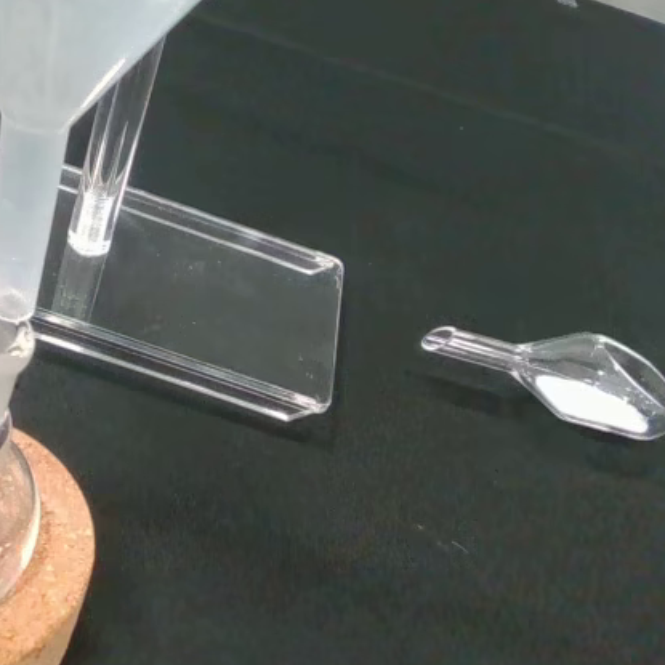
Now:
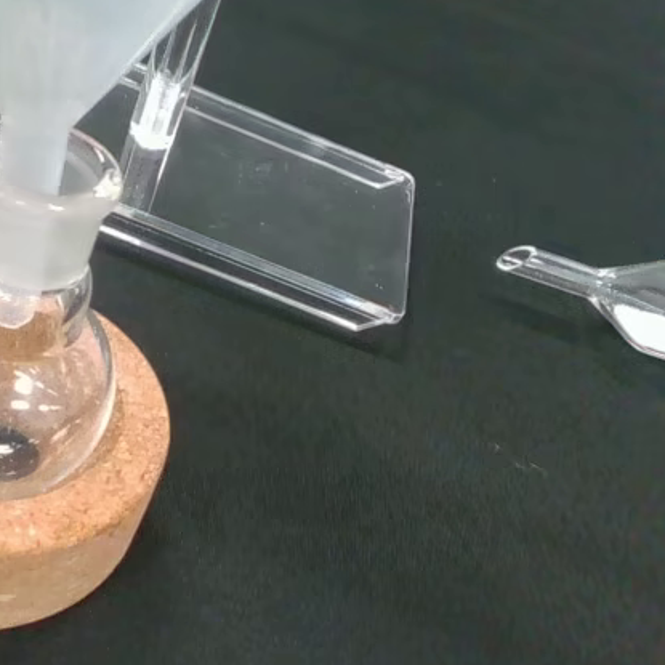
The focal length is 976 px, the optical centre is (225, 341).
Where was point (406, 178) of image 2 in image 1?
[335, 264]
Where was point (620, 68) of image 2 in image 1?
[550, 131]
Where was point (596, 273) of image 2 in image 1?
[515, 348]
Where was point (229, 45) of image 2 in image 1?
[168, 140]
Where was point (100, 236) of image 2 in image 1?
[37, 349]
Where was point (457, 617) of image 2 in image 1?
out of view
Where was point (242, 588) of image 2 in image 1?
out of view
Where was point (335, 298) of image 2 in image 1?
[266, 392]
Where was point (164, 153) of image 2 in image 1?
[101, 258]
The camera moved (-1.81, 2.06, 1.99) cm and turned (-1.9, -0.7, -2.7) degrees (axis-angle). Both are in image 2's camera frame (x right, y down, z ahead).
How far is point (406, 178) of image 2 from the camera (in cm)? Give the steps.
Match in image 1: (335, 264)
Lens distortion: small
Corrected for the turn = (335, 264) rotated by (1.9, 0.7, 2.7) degrees = (352, 237)
Shift in y = 237 - 178 = 59 px
Pixels from centre = 237 - 341 = -104 px
Depth = (focal length × move down - pixels from centre × move ahead) / shift = (976 × 2.06 - (-104) × 1.99) / 59 = (2010.56 - (-206.96)) / 59 = 2217.52 / 59 = 37.6 cm
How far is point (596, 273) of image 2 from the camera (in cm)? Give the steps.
Match in image 1: (515, 348)
Lens distortion: small
Corrected for the turn = (515, 348) rotated by (1.9, 0.7, 2.7) degrees = (528, 330)
Shift in x = 528 - 596 = -68 px
Pixels from centre = 528 - 225 = 303 px
Depth = (focal length × move right - pixels from centre × move ahead) / shift = (976 × (-1.81) - 303 × 1.99) / (-68) = (-1766.56 - 602.97) / (-68) = -2369.53 / (-68) = 34.8 cm
